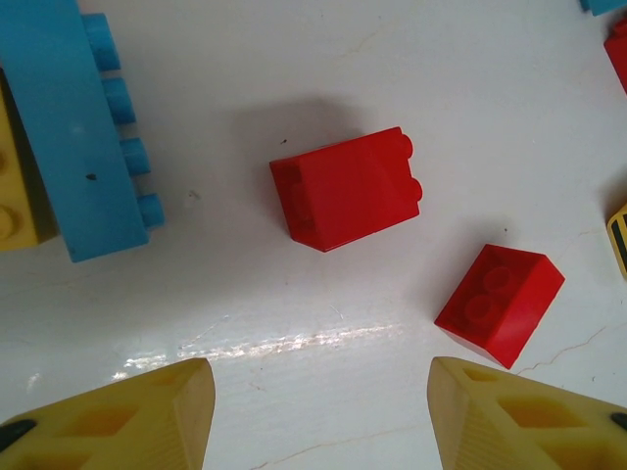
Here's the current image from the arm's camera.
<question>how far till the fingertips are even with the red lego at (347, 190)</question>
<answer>Looks like 5cm.</answer>
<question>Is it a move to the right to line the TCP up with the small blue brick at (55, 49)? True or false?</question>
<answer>false</answer>
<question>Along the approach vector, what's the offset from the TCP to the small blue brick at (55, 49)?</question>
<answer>3cm ahead.</answer>
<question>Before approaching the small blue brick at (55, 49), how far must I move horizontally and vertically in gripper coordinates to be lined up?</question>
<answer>You'd move 6cm left and 7cm up.</answer>
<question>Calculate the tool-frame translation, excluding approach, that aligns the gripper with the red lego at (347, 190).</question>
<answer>Move 1cm right and 3cm up.</answer>
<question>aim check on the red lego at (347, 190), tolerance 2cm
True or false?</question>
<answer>false</answer>
